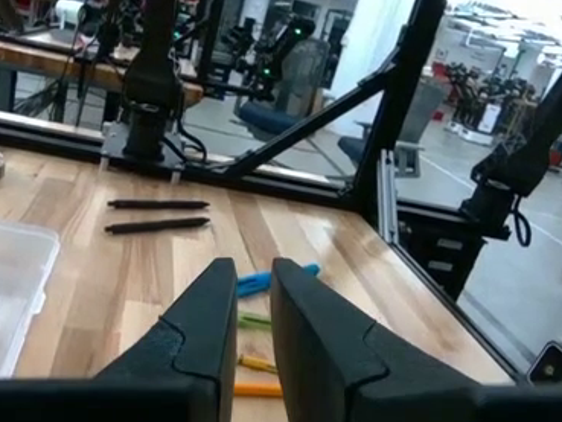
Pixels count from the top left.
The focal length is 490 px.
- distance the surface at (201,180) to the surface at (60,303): 395 millimetres
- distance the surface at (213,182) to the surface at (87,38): 1476 millimetres
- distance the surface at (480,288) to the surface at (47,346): 3098 millimetres
